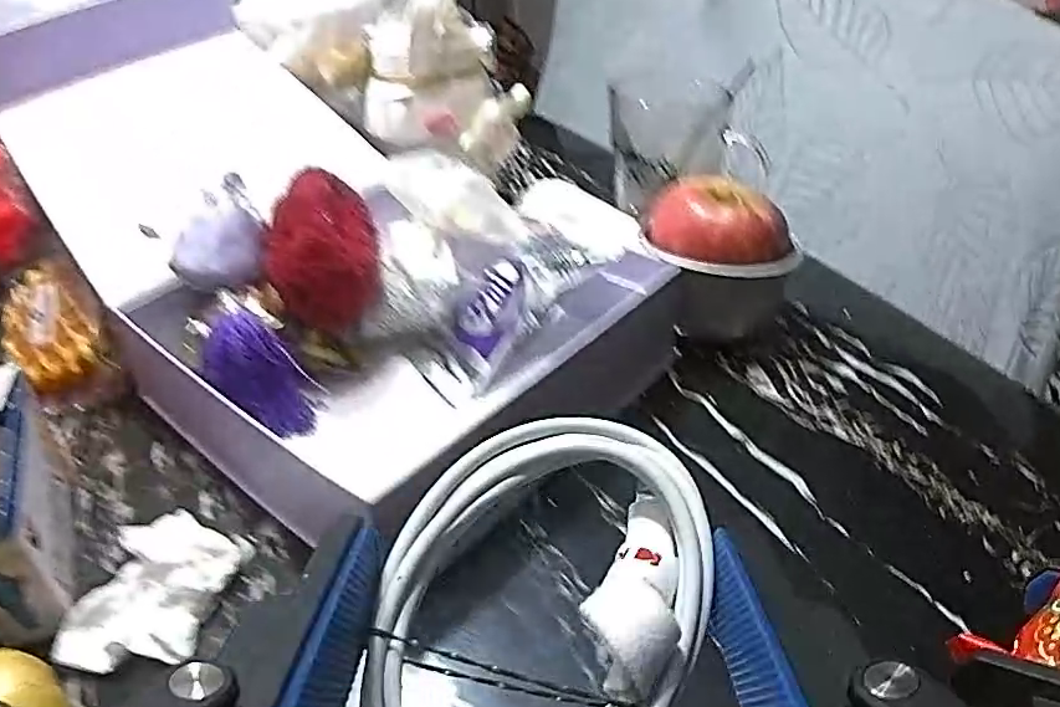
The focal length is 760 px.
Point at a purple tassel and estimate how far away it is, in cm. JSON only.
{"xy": [260, 364], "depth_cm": 36.9}
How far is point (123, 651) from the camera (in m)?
0.25
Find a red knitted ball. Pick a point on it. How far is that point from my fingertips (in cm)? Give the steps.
Where the fingertips would meet: at (533, 532), depth ≈ 13.1 cm
Red knitted ball: at (321, 244), depth ≈ 37.2 cm
Ahead = object depth - fingertip depth = 37.2 - 13.1 = 24.1 cm
Right of the fingertips ≈ -10.7 cm
Down from the fingertips ≈ -8.0 cm
Distance = sqrt(ahead^2 + right^2 + down^2) = sqrt(24.1^2 + (-10.7)^2 + (-8.0)^2) = 27.6 cm
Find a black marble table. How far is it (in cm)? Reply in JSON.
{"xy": [848, 439], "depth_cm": 36.5}
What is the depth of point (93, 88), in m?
0.47
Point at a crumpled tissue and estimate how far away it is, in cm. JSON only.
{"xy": [153, 588], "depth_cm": 27.0}
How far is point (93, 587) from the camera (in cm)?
28.7
